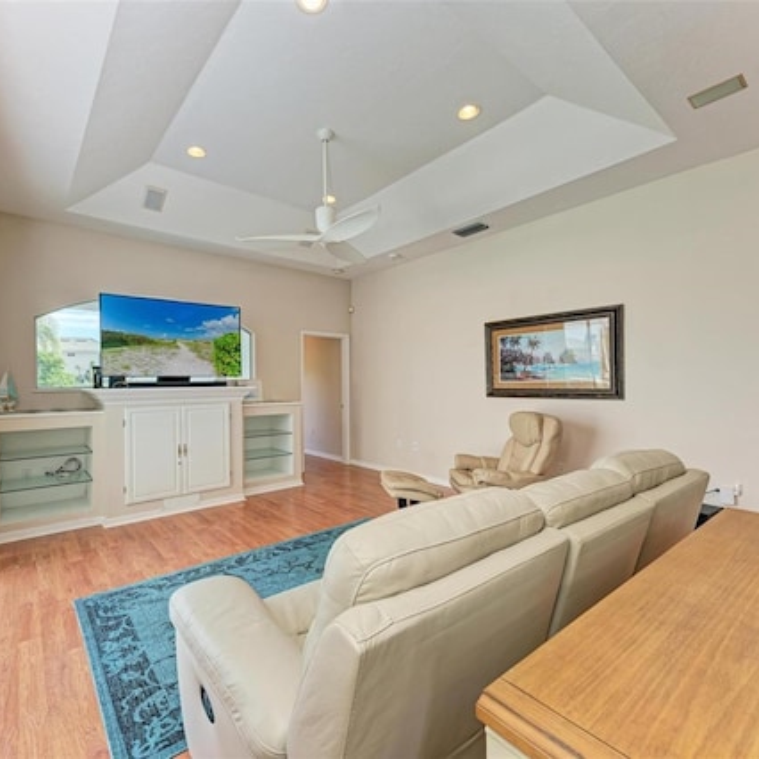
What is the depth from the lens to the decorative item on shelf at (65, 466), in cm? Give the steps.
Edges: (47, 476), (76, 456)
True size across the view ≈ 33.1 cm
Apparent size = √((76 - 47)² + (476 - 456)²) = 35 px
Focal length ≈ 420 px
Depth = focal length · true size / apparent size = 420 · 33.1 / 35 = 397.2 cm
